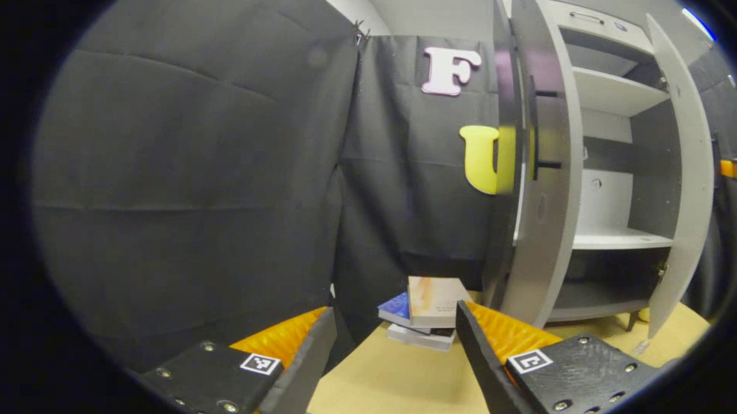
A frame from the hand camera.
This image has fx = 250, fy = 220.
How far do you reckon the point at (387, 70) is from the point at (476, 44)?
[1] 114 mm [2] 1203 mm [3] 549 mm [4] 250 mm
[3] 549 mm

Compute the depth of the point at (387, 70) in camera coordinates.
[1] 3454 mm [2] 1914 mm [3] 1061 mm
[3] 1061 mm

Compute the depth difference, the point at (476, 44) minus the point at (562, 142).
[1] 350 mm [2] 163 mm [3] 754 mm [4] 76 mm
[3] 754 mm

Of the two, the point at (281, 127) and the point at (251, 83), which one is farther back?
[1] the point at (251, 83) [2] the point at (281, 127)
[2] the point at (281, 127)

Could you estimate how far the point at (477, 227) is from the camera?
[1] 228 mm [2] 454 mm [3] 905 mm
[3] 905 mm

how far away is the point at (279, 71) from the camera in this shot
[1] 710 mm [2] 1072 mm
[1] 710 mm

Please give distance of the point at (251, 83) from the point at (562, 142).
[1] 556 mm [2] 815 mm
[2] 815 mm

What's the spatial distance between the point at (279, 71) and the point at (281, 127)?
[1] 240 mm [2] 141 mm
[1] 240 mm

